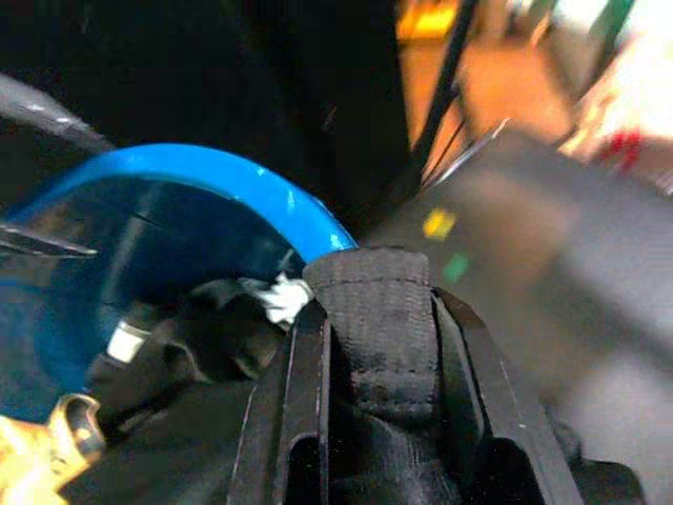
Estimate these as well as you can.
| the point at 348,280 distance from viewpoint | 89 millimetres |
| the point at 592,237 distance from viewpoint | 425 millimetres |
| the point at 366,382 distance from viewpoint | 84 millimetres |
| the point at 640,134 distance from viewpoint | 643 millimetres |
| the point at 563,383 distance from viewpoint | 366 millimetres |
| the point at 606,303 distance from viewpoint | 390 millimetres |
